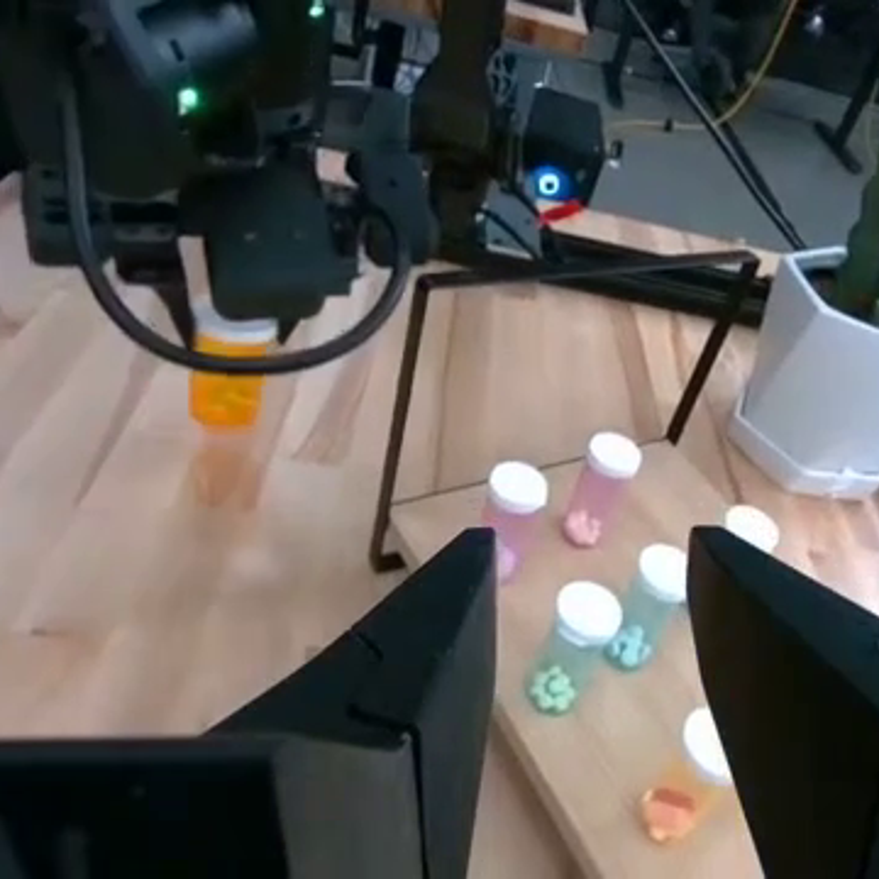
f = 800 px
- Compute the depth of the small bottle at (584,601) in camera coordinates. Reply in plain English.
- 308 mm.
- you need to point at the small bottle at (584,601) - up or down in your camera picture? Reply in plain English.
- Should be down.
